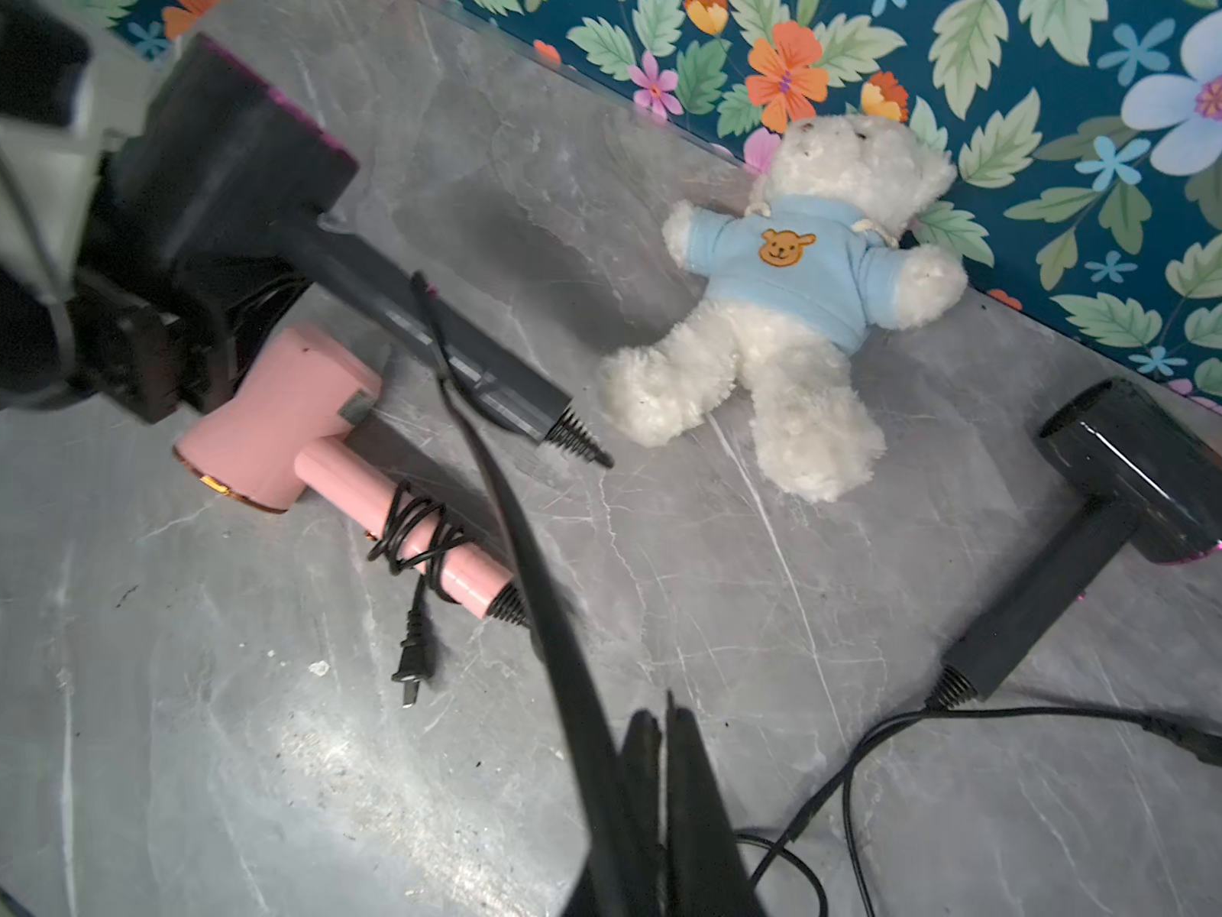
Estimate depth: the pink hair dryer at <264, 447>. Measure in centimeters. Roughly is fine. The depth is 34 cm.
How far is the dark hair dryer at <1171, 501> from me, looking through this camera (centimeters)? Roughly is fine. I'd estimate 34 cm.
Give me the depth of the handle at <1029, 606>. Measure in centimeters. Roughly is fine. It's roughly 35 cm from the lens.
